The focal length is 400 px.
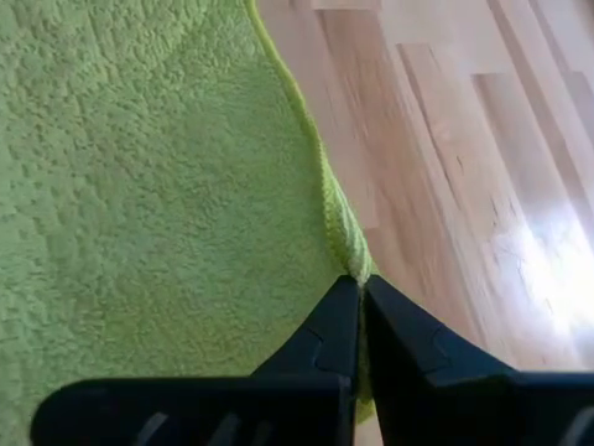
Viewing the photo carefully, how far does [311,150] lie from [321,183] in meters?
0.017

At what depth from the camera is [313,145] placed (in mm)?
183

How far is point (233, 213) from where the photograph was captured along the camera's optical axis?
16.4cm

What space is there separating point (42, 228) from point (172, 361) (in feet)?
0.208

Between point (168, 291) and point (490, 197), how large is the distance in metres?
0.172

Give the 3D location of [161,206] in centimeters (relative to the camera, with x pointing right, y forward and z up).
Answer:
(-5.1, 15.6, 0.6)

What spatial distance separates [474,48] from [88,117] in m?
0.220

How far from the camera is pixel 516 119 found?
239 millimetres

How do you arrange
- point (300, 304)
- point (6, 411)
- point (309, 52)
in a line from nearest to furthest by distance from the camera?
point (6, 411), point (300, 304), point (309, 52)

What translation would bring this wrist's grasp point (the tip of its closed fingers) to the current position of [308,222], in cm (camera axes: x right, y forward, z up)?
(-1.2, 6.4, 1.9)

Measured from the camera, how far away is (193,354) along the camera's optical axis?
146 mm

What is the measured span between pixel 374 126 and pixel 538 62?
0.153 meters

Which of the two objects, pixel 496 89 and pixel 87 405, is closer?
pixel 87 405

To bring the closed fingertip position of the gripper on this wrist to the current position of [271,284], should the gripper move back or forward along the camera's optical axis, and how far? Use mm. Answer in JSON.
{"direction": "forward", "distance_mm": 53}

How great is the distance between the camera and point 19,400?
0.419 ft

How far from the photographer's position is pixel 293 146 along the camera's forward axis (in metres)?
0.180

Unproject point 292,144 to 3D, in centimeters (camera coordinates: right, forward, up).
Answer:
(-0.2, 18.1, 3.5)

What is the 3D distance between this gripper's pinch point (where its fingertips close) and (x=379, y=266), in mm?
76

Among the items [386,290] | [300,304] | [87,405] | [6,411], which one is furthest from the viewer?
[300,304]

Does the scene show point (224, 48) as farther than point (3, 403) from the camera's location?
Yes

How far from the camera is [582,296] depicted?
0.220 metres

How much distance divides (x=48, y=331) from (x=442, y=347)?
0.415 feet

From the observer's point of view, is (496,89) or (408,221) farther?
(496,89)

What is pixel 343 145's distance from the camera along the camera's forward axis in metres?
0.192

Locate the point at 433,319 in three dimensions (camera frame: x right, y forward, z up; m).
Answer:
(0.027, 0.077, -0.019)

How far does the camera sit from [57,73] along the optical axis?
6.14 inches

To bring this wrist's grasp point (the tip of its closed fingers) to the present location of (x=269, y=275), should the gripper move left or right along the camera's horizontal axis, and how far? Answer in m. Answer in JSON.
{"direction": "left", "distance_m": 0.028}
